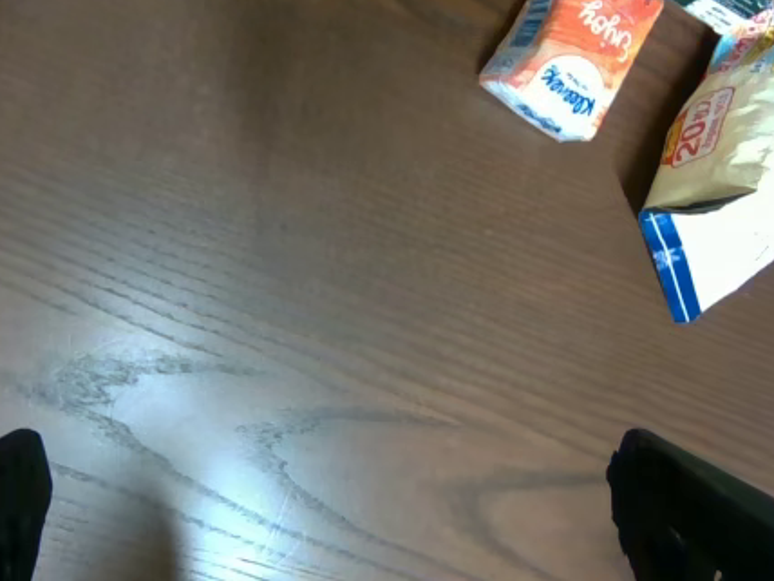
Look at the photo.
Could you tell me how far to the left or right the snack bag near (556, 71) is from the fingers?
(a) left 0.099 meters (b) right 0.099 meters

(b) right 0.099 meters

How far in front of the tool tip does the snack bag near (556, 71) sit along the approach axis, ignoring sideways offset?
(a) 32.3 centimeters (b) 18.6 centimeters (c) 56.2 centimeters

(b) 18.6 centimeters

